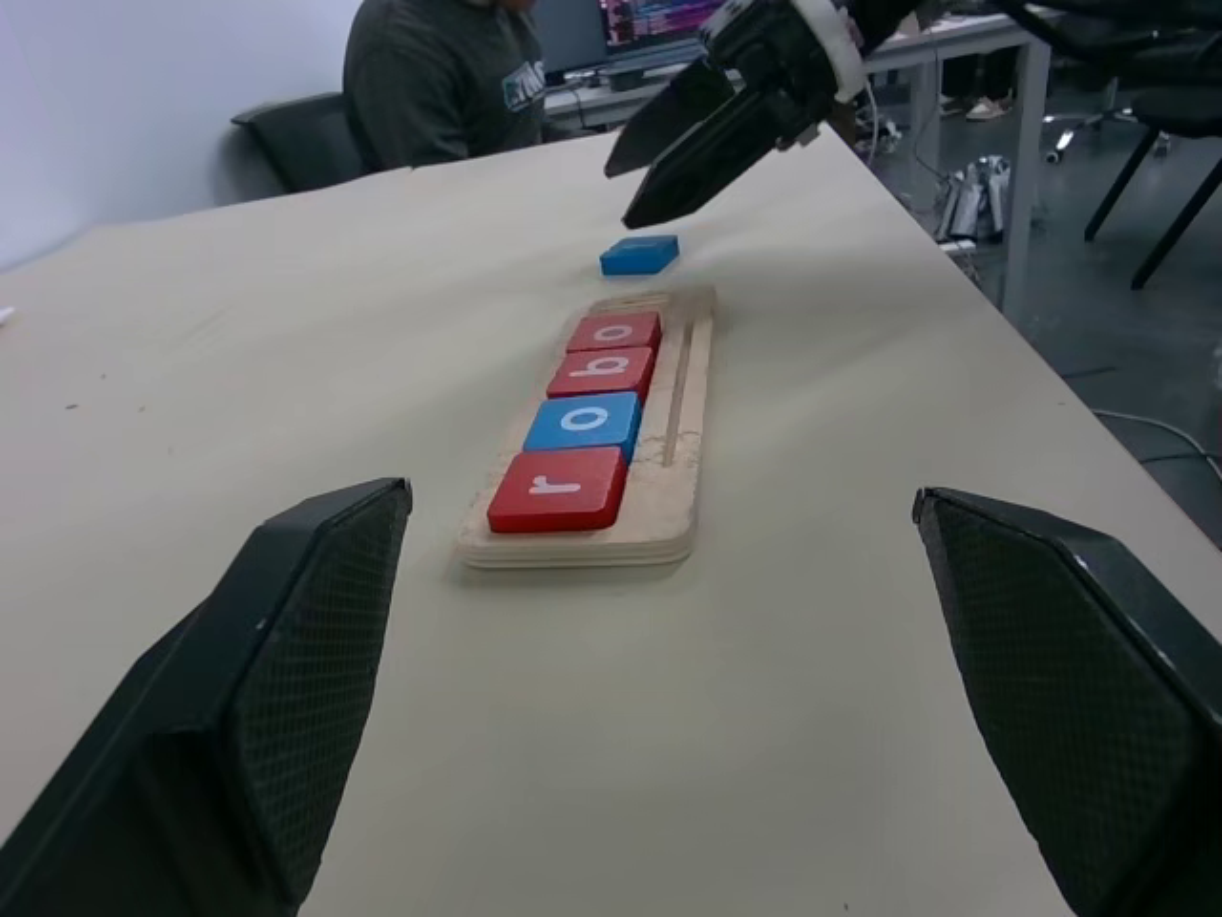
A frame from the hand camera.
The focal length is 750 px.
the small red block @ (x=569, y=488) grasp width ... 3 cm.
